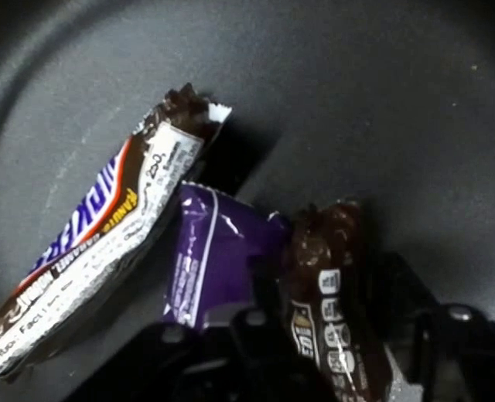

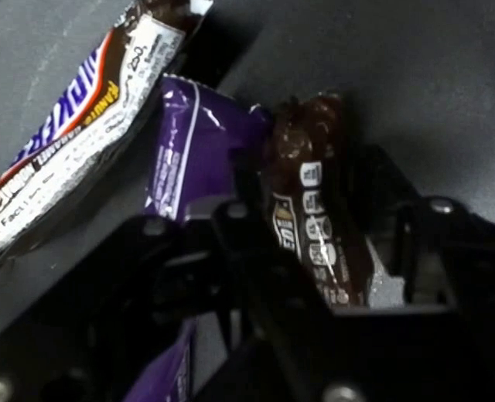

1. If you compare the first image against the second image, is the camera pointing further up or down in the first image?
up
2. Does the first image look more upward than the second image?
yes
